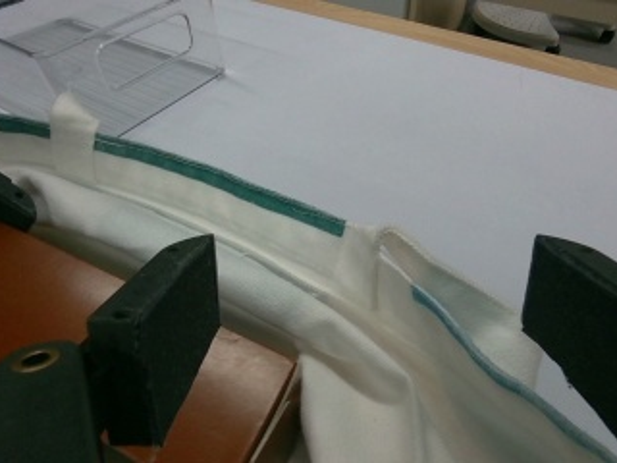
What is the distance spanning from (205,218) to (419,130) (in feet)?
0.612

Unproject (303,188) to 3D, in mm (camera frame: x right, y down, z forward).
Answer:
(-3, -29, 281)

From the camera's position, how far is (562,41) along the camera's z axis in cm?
166.5

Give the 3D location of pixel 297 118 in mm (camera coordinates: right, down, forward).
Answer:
(-8, -91, 338)

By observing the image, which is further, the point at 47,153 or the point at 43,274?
the point at 47,153

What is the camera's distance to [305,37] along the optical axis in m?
0.445

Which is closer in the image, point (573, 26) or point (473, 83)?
point (473, 83)

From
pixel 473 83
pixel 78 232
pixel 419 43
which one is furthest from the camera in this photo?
pixel 419 43

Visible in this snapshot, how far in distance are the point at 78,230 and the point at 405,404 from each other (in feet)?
0.539

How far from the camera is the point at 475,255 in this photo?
0.234 meters

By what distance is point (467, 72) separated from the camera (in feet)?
1.242

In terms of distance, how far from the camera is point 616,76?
40.1cm

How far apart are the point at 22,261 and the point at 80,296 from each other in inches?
1.31

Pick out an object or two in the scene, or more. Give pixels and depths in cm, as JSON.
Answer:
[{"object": "box", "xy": [12, 280], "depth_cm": 17.8}]

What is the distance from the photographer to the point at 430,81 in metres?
0.369

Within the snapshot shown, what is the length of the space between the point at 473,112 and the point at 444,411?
250 millimetres

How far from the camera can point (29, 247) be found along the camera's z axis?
0.612 feet

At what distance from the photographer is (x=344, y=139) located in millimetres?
316
